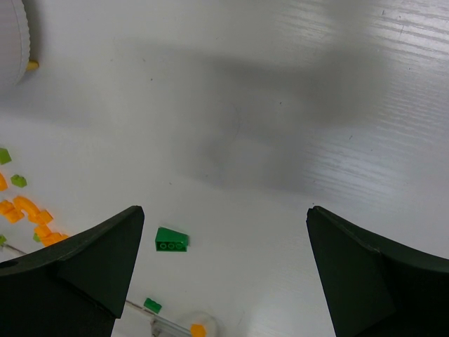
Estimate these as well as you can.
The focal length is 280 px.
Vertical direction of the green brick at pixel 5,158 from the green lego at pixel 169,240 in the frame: up
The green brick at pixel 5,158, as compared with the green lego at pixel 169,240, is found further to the left in the image.
